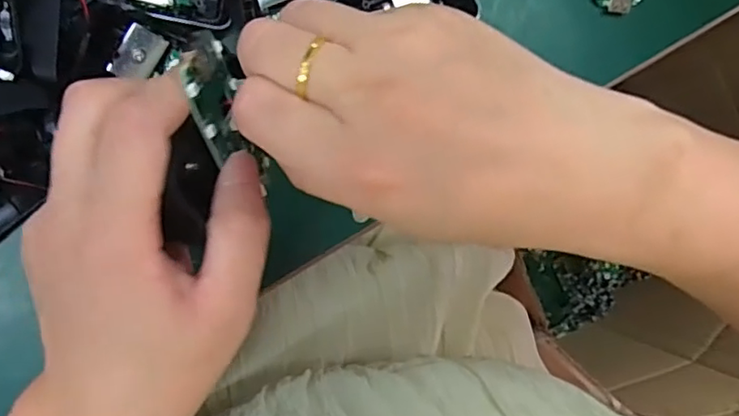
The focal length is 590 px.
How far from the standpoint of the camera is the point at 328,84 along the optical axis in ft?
0.512

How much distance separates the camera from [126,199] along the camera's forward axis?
0.530ft

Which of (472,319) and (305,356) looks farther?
(472,319)

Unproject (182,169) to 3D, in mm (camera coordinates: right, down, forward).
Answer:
(-64, -13, 197)

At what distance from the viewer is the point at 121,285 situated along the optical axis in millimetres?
165

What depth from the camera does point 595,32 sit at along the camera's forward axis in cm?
36.5

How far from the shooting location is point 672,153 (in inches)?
7.10

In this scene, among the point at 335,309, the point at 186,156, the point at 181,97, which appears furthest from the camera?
the point at 335,309

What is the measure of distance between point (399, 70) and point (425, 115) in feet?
0.044

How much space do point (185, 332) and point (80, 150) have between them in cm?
6.4

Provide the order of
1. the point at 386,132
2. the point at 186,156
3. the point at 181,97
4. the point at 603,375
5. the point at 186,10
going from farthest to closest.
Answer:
the point at 603,375 → the point at 186,10 → the point at 186,156 → the point at 181,97 → the point at 386,132

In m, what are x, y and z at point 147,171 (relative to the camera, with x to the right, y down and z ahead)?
(-0.064, -0.010, 0.165)

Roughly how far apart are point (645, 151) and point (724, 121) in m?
0.774

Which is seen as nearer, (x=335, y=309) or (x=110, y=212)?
(x=110, y=212)

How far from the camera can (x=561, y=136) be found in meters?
0.173

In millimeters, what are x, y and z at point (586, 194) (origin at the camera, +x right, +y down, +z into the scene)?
(61, -4, 176)

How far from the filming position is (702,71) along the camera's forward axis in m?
0.837

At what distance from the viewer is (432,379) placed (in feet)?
0.730

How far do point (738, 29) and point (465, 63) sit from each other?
75.2 cm

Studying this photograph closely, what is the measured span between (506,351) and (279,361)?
150 mm

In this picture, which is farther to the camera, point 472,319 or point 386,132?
point 472,319

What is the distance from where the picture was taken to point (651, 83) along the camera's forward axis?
0.893 meters

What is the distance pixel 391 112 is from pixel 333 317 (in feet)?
0.670
